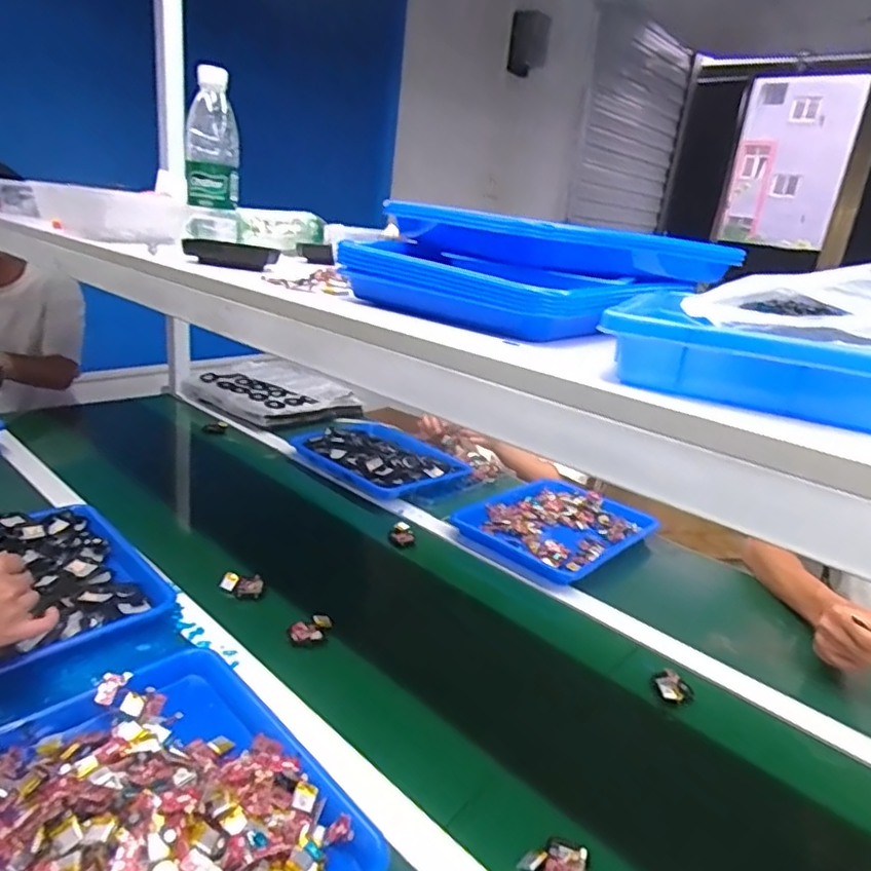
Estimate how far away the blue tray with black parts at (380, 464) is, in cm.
131.2
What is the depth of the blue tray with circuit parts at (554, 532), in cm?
110.5
